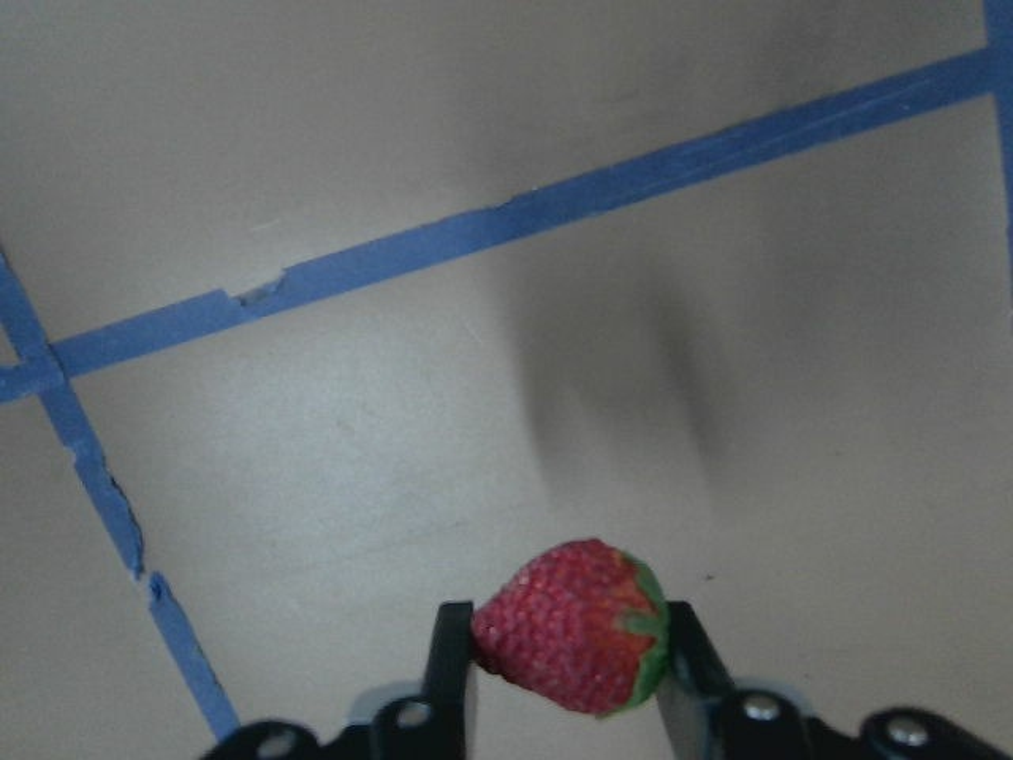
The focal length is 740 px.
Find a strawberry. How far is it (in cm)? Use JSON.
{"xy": [575, 632], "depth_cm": 12.6}
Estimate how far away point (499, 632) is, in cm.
13.2
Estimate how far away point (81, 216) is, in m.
0.18
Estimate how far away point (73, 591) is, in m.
0.21
